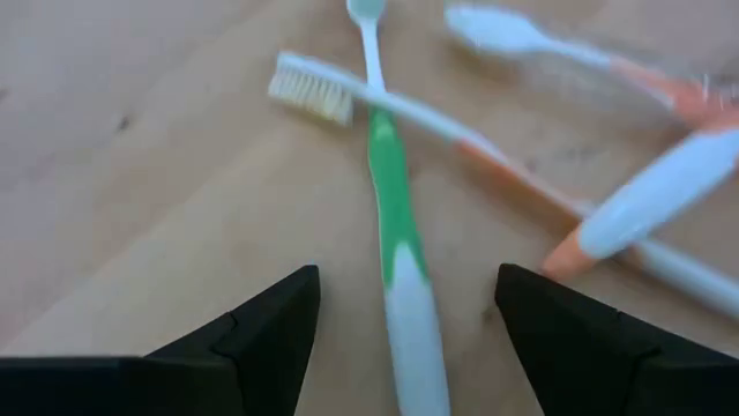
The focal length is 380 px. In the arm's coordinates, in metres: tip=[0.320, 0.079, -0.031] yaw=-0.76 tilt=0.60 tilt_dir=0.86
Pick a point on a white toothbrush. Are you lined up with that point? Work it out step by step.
White toothbrush: at (306, 73)
Spot straight below the gripper: (407, 276)
Offset right in the picture ≈ -0.028 m
Offset up in the picture ≈ 0.055 m
Picture right, in the arm's axes = (cos(yaw), sin(yaw)) = (cos(-0.76), sin(-0.76)) = (0.725, -0.689)
Picture up, in the arm's axes = (-sin(yaw), cos(yaw)) = (0.689, 0.725)
Move = offset right × picture right + offset up × picture up = -0.028 × (0.725, -0.689) + 0.055 × (0.689, 0.725) = (0.018, 0.059) m
Goal = tip + move = (0.320, 0.079) + (0.018, 0.059) = (0.338, 0.138) m
Distance to move = √(0.018² + 0.059²) = 0.062 m
Lined up (within 0.02 m)? 0.062 ≥ 0.02, so no
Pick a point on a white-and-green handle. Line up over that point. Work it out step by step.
White-and-green handle: at (413, 335)
Spot straight below the gripper: (407, 276)
Offset right in the picture ≈ 0.000 m
Offset up in the picture ≈ -0.014 m
Picture right, in the arm's axes = (cos(yaw), sin(yaw)) = (cos(-0.76), sin(-0.76)) = (0.725, -0.689)
Picture up, in the arm's axes = (-sin(yaw), cos(yaw)) = (0.689, 0.725)
Move = offset right × picture right + offset up × picture up = 0.000 × (0.725, -0.689) + (-0.014) × (0.689, 0.725) = (-0.010, -0.010) m
Goal = tip + move = (0.320, 0.079) + (-0.010, -0.010) = (0.310, 0.069) m
Distance to move = √((-0.010)² + (-0.010)²) = 0.014 m
Lined up before the move (within 0.02 m)? 0.014 < 0.02, so yes
